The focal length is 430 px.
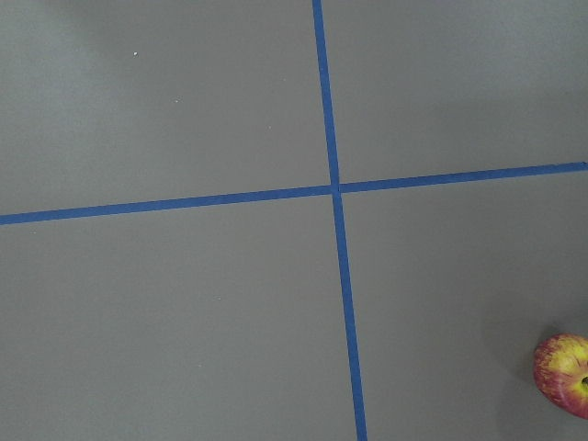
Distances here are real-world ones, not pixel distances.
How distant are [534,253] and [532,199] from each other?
55 mm

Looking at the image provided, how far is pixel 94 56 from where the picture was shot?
0.454m

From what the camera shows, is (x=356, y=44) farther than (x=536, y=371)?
Yes

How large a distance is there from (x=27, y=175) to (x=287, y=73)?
0.290 m

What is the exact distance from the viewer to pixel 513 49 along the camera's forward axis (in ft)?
1.490

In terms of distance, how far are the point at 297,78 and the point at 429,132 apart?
0.150 m

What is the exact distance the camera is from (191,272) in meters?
0.432

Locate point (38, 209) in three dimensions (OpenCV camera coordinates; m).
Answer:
(-0.263, -0.013, 0.438)

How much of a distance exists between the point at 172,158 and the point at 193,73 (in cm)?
9.3

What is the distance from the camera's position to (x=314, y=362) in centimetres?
42.3

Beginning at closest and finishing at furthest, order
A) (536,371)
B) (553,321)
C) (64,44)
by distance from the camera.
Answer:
1. (536,371)
2. (553,321)
3. (64,44)

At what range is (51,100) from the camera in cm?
44.9

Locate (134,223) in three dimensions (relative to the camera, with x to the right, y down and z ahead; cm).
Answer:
(-16.3, 0.1, 43.7)

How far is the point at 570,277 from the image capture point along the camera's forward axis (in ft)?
1.416

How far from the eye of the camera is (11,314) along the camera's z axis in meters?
0.427

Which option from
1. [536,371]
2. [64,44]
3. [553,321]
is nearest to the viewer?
[536,371]

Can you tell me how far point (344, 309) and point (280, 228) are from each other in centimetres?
10.3

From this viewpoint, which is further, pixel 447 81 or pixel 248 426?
pixel 447 81

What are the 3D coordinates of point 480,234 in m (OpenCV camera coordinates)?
(0.190, 0.012, 0.436)

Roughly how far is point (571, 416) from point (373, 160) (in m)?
0.321

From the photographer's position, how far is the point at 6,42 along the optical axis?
0.455 m

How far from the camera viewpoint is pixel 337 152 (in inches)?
17.51

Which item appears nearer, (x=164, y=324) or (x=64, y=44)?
(x=164, y=324)
